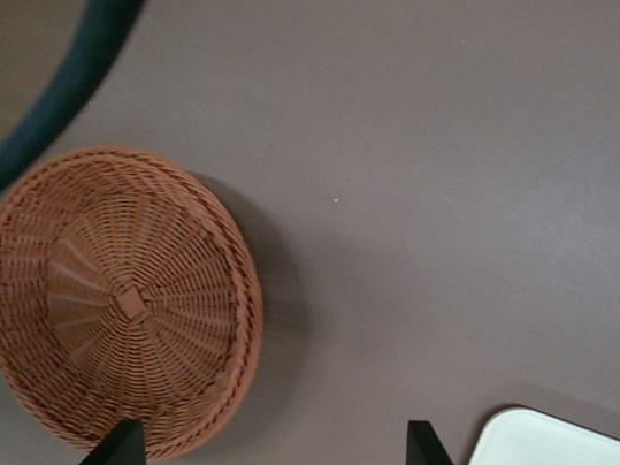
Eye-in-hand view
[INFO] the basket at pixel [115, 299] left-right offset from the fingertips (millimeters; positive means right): -183
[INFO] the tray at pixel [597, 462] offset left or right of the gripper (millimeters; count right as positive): +258
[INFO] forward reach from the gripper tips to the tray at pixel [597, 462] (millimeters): 196
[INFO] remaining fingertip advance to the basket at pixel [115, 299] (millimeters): 284
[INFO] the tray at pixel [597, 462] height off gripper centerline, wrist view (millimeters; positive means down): +137
